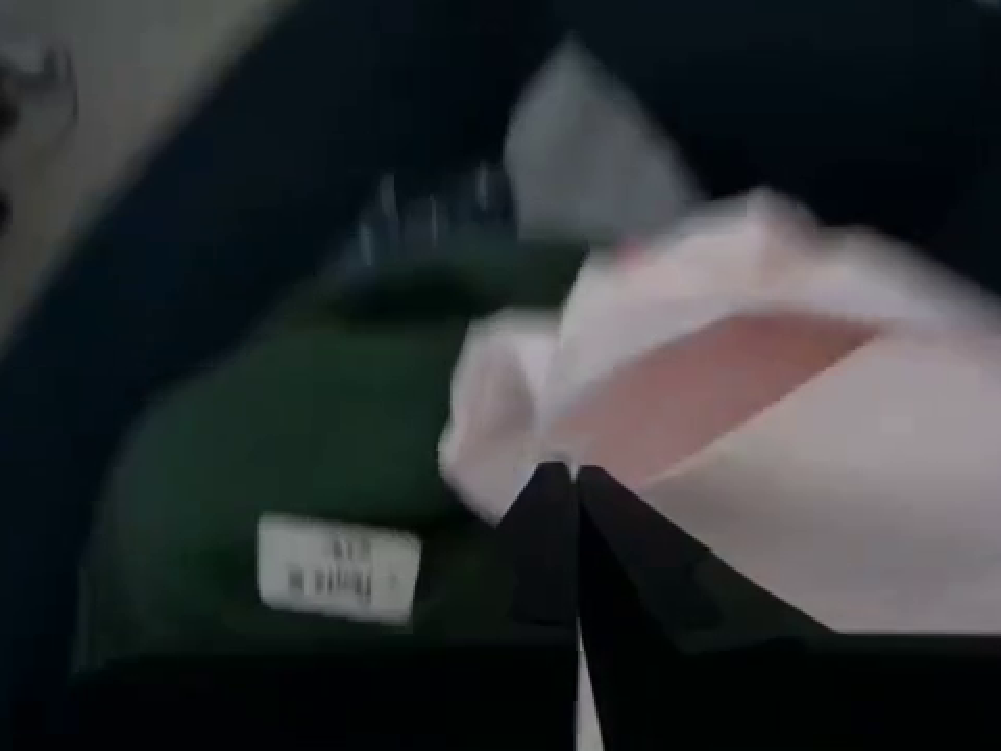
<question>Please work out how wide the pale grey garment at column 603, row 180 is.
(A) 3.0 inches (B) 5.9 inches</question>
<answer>(A) 3.0 inches</answer>
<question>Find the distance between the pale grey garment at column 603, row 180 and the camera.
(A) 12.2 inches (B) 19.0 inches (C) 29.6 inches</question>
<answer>(A) 12.2 inches</answer>
